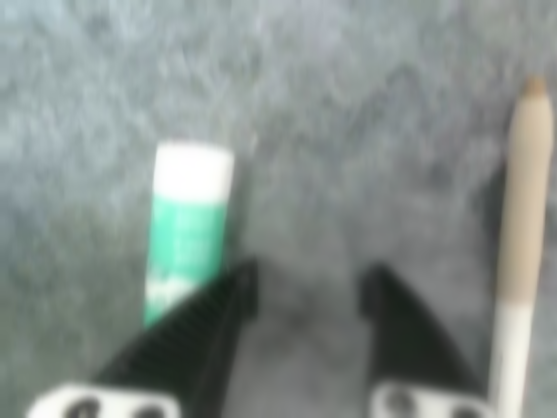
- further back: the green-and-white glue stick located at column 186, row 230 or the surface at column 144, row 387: green-and-white glue stick located at column 186, row 230
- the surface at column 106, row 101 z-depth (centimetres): 12
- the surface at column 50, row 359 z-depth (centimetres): 14
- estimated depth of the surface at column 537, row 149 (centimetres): 12
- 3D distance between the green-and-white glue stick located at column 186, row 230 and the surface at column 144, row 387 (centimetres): 5
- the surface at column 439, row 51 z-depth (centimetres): 12
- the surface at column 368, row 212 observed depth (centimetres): 13
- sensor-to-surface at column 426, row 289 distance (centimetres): 14
